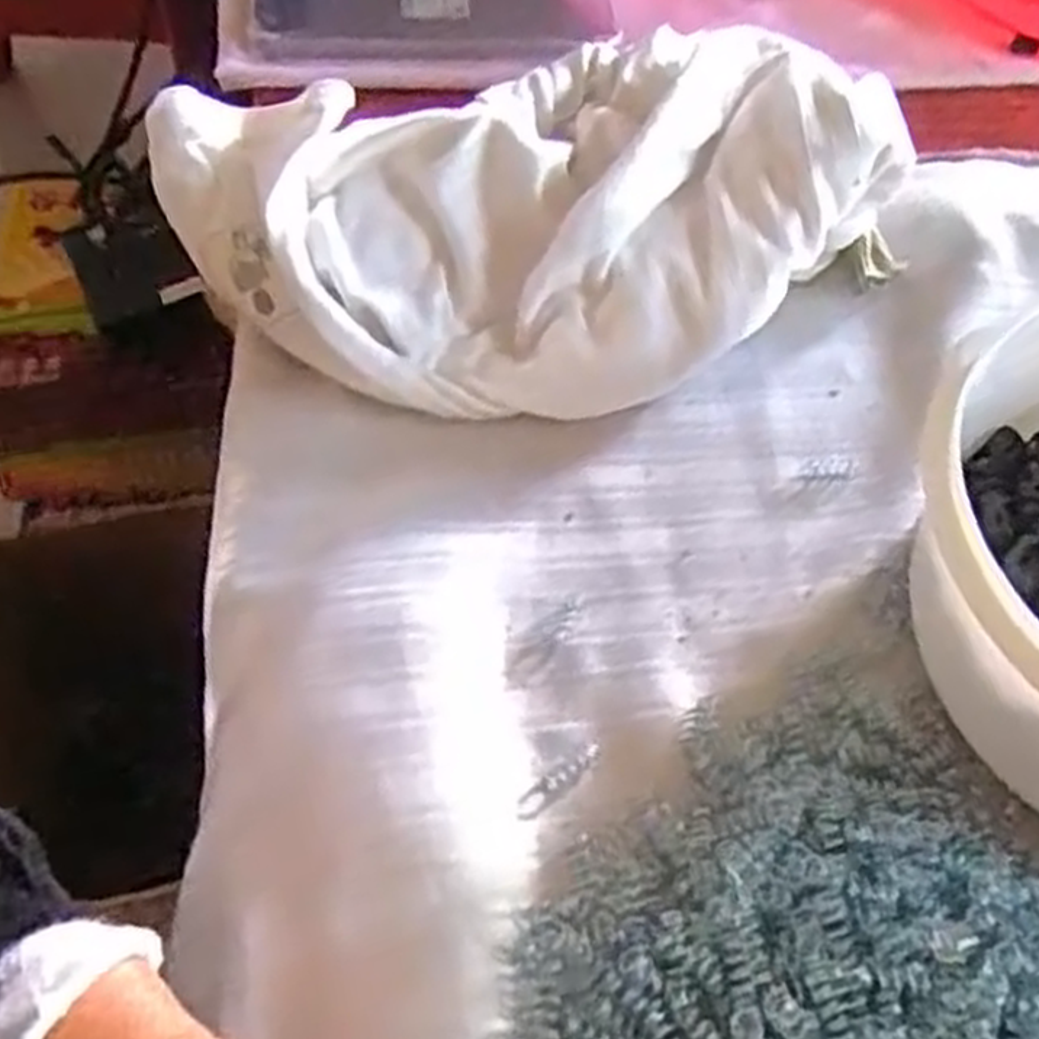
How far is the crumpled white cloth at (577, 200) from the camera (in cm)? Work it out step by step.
Opposite edges: (174, 230), (913, 142)
Actual span ≈ 27.0 cm
Span in the image = √((913 − 174)² + (230 − 142)²) = 744 px
Focal length ≈ 1140 px
Depth = focal length × actual span ÷ span in the image = 1140 × 27.0 ÷ 744 = 41.4 cm
